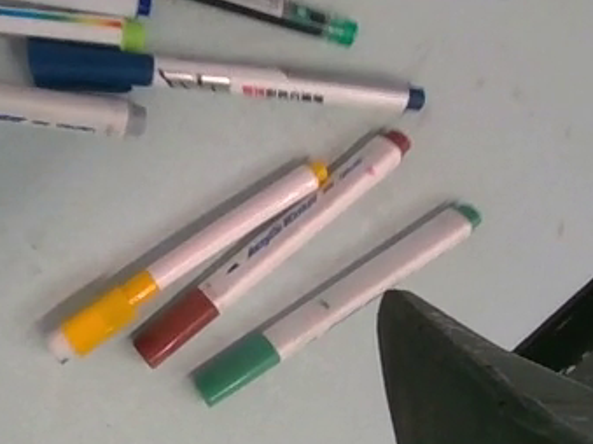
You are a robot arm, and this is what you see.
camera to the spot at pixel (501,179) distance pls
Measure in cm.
30.5
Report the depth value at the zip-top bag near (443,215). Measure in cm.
not in view
